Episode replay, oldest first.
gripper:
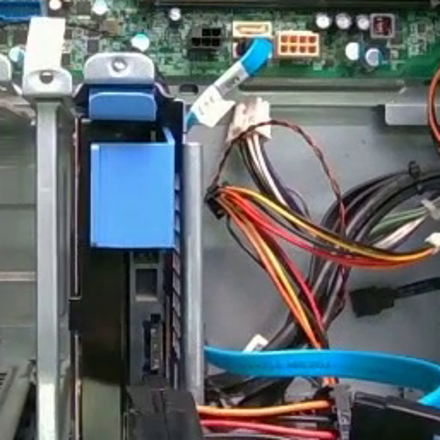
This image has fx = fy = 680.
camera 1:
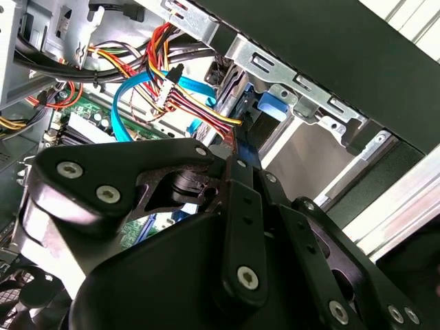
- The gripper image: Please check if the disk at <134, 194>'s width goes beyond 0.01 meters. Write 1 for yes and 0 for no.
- 1
